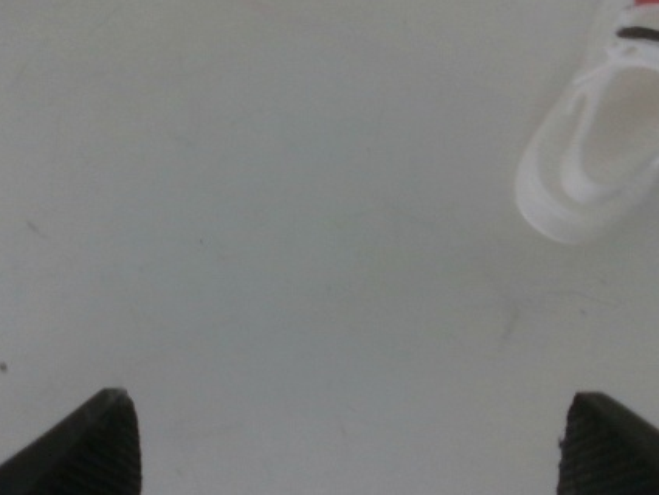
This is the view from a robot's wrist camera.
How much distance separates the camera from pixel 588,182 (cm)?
approx. 24 cm
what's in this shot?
A plain grey surface with a few small marks, a translucent white object with a rounded end partly in view at the upper right, and two dark gripper fingertips in the bottom corners.
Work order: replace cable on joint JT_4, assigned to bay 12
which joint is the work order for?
The work order is for joint JT_4.
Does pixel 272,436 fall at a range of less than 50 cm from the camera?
yes
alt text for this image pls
Wrist-camera view of a mostly bare surface
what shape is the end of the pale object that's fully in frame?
Rounded, like a U
